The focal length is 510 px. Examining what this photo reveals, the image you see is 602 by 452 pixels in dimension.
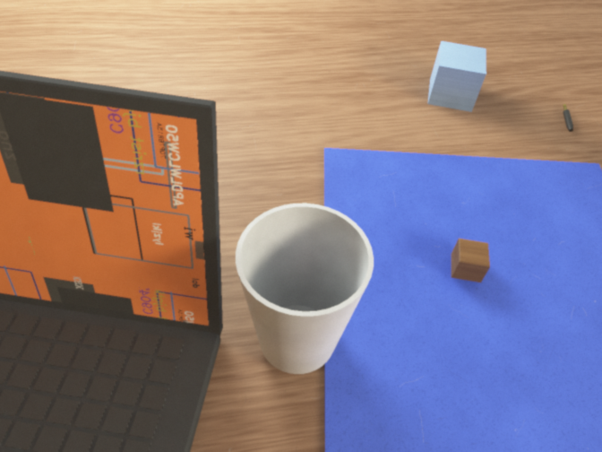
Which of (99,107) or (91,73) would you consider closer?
(99,107)

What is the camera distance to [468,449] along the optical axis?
0.355 m

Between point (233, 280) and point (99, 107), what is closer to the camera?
point (99, 107)

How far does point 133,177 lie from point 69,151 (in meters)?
0.039

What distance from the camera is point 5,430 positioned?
1.121ft

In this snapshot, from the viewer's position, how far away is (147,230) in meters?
0.335

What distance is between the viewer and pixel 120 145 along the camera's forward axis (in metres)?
0.296

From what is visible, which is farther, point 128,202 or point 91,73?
point 91,73

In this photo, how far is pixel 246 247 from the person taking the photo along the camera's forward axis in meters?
0.329

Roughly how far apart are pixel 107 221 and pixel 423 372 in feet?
0.838

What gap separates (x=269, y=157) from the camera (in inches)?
21.11

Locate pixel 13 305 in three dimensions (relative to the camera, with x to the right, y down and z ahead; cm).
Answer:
(-22.3, 6.2, 40.1)

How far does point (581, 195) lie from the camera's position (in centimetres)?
51.9

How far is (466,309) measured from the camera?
42.7 centimetres

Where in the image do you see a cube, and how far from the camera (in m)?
(469,260), 0.427 m

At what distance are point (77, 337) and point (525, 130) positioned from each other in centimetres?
51.3

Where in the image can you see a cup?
[302,278]

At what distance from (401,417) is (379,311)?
87 millimetres

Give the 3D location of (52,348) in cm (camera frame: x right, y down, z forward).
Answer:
(-18.3, 9.0, 38.0)
